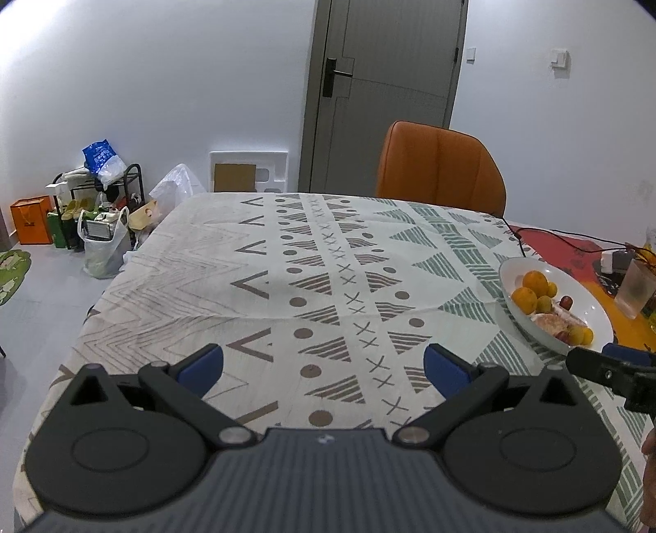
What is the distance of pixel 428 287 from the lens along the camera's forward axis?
37.7cm

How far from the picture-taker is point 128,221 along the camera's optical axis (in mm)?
1439

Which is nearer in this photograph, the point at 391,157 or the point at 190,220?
the point at 190,220

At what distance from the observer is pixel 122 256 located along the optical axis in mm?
1443

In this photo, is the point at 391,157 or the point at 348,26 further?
the point at 348,26

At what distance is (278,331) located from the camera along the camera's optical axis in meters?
0.293

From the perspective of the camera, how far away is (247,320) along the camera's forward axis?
0.979ft

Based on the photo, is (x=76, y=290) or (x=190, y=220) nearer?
(x=190, y=220)

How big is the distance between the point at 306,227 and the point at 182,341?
0.274 m

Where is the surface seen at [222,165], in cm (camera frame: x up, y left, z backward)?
(61.5, 58.5, -159.1)

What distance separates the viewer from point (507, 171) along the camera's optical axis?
3.880ft

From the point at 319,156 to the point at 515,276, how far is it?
1505mm

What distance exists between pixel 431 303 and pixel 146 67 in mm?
1875

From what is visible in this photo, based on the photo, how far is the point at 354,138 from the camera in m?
1.649

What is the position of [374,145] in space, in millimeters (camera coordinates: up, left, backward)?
(759, -292, -1681)

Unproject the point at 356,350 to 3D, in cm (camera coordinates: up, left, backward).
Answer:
(-7.3, -3.0, -28.4)

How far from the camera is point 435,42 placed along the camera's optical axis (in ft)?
4.362

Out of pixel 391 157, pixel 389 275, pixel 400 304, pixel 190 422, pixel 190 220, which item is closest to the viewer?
pixel 190 422

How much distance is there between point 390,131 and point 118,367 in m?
0.823

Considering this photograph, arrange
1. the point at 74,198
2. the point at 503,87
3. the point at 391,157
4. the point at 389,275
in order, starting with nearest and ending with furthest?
the point at 389,275 < the point at 391,157 < the point at 503,87 < the point at 74,198

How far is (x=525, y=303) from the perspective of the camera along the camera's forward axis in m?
0.325

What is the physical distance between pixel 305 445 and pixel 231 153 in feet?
5.789

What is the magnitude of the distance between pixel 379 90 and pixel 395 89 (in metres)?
0.094
